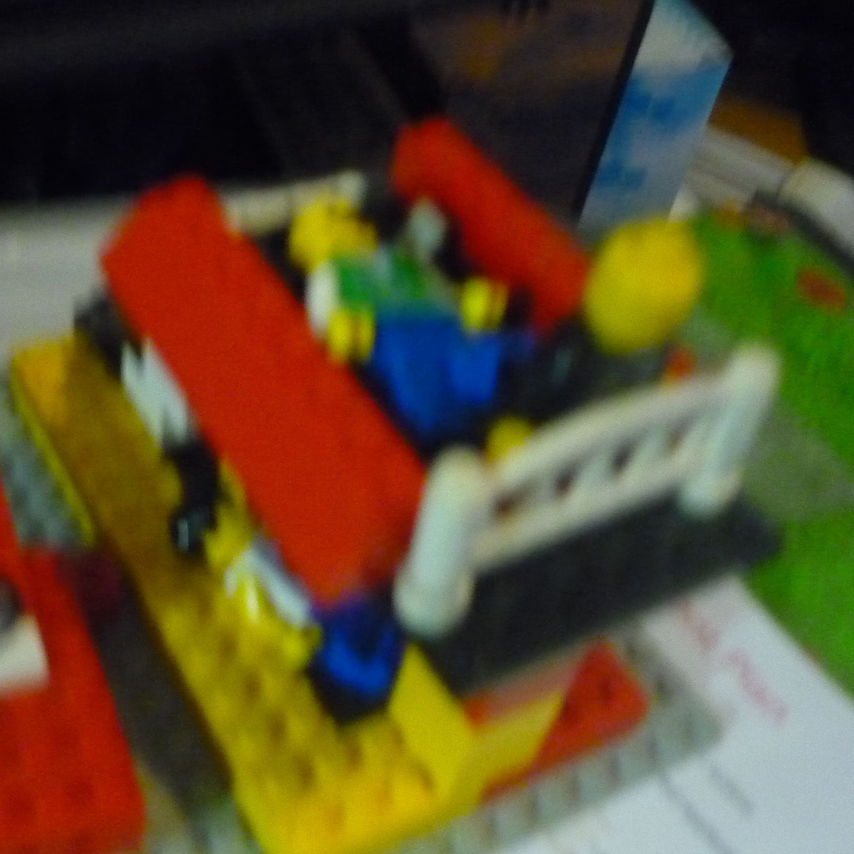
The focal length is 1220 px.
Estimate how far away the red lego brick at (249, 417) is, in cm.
15.3
